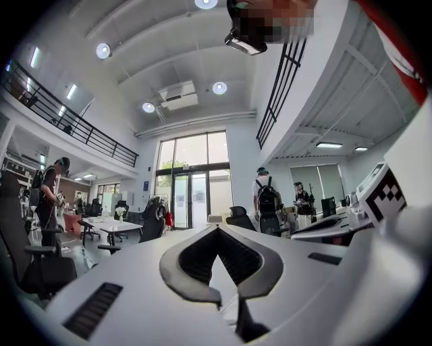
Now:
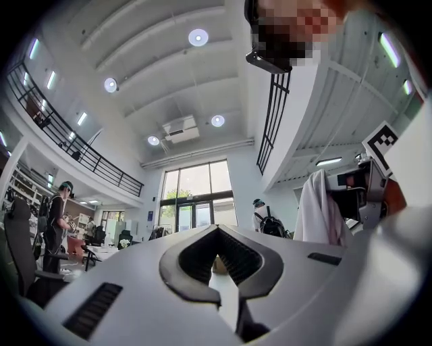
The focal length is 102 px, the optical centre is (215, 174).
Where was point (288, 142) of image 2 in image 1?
[293, 116]
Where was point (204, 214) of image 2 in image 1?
[199, 184]
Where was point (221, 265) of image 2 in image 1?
hidden
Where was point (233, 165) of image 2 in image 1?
[232, 137]
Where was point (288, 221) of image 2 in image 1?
[281, 198]
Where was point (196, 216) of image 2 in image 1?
[191, 186]
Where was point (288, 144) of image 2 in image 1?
[293, 118]
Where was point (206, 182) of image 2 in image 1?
[203, 153]
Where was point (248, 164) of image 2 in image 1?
[248, 137]
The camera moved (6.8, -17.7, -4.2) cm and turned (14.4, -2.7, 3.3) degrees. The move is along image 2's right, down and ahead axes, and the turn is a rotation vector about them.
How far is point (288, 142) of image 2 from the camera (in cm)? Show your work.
Same point in image 1: (293, 116)
Lens distortion: too large to triangulate
Depth by eye ≈ 188.5 cm
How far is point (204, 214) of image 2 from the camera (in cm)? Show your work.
Same point in image 1: (199, 184)
Lens distortion: small
Corrected for the turn = (199, 184) rotated by (-14.4, 2.7, -3.3) degrees = (205, 212)
Disparity in y = 212 - 214 = -2 px, too small to triangulate
Depth by eye ≈ 420.7 cm
